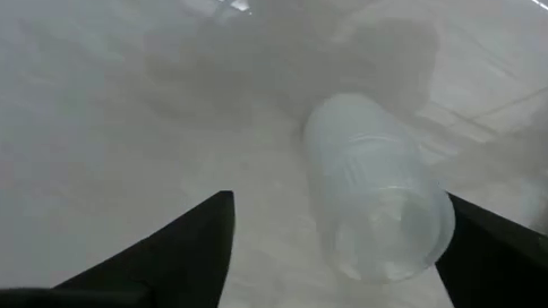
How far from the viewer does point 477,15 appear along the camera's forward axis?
0.358 ft

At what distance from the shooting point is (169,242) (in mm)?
74

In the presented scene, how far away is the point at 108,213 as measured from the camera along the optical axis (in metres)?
0.160

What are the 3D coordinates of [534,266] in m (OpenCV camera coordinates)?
(0.046, 0.020, 0.061)

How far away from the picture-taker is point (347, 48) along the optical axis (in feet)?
0.389

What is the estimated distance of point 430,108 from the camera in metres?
0.123

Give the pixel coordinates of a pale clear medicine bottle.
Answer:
[377,189]

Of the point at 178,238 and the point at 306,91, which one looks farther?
the point at 306,91

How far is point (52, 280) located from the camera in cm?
18.0

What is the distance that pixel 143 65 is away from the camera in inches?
5.11

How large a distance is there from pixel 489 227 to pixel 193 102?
0.100 m

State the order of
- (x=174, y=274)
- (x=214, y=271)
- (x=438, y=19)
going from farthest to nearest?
(x=438, y=19) > (x=214, y=271) > (x=174, y=274)

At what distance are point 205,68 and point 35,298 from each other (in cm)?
10.0

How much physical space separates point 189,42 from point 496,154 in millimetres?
115

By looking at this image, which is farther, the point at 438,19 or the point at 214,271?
the point at 438,19

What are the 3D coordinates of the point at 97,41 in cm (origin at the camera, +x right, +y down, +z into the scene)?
(-5.9, -3.8, 12.8)

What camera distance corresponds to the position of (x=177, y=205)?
0.153 meters

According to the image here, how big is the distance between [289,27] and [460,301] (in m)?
0.092
